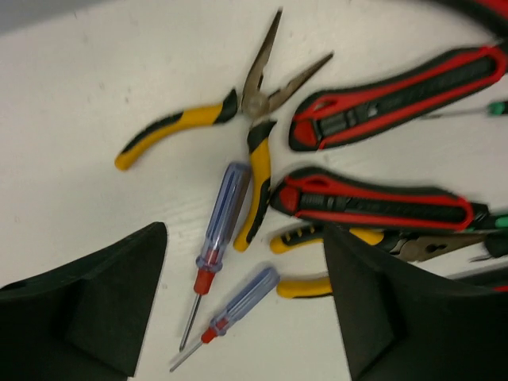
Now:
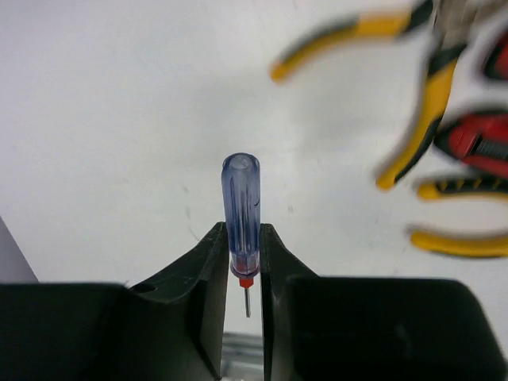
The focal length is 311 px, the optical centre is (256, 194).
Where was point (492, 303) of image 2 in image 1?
hidden
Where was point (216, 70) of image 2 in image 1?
[61, 164]
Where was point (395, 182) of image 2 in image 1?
[248, 242]
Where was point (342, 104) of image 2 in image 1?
[188, 181]
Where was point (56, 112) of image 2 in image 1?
out of view
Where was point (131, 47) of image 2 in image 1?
out of view
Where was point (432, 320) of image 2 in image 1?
on the gripper
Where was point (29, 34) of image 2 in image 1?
out of view
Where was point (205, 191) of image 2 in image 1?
hidden
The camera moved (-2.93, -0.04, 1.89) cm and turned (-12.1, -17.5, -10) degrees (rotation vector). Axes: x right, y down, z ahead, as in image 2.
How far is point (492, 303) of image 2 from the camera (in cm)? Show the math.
In image 1: hidden, so can't triangulate
Depth by eye ~ 22.7 cm
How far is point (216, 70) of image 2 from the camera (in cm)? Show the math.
In image 1: (61, 164)
Lens distortion: small
Corrected for the turn = (61, 164) rotated by (12.1, 17.5, 10) degrees = (181, 80)
Disparity in x = 181 - 216 = -35 px
Pixels from centre = 181 - 256 = -75 px
Depth = (focal length * move right - pixels from centre * move ahead) / disparity = (311 * (-2.93) - (-75) * 1.89) / (-35) = (-911.23 - (-141.75)) / (-35) = -769.48 / (-35) = 22.0 cm
